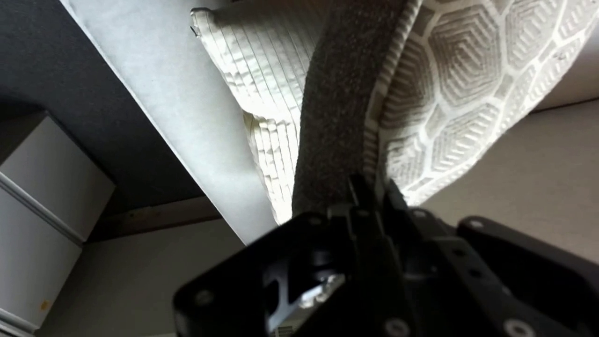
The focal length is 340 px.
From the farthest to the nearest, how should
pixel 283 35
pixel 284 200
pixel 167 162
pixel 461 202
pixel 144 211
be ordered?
pixel 144 211, pixel 167 162, pixel 461 202, pixel 284 200, pixel 283 35

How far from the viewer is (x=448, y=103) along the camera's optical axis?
0.18 meters

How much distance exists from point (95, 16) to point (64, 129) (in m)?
0.91

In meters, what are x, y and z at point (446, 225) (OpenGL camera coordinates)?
(0.053, -0.021, -0.126)

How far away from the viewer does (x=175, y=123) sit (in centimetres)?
60.2

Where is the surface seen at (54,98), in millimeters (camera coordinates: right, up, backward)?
(-792, 226, -1103)

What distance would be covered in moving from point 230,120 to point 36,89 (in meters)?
0.85

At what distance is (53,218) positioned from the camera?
3.650 feet

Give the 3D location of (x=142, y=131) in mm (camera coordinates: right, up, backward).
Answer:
(-579, 133, -1245)

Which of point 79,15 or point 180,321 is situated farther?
point 79,15

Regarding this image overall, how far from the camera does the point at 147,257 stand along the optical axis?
1.33m

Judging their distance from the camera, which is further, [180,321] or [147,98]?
[147,98]

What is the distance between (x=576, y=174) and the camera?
611mm

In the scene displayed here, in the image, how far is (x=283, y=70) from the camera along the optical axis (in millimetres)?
420

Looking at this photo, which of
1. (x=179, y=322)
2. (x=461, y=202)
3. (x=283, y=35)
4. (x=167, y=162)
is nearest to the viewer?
(x=179, y=322)

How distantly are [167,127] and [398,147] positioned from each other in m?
0.52

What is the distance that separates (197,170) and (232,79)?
31.8 centimetres

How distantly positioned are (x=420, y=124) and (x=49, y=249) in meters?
1.29

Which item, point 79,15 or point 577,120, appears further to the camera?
point 577,120

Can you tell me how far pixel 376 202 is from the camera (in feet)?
0.47

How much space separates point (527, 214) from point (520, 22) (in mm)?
524

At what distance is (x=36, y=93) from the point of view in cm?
108.5

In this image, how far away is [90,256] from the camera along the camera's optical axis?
1.43 meters
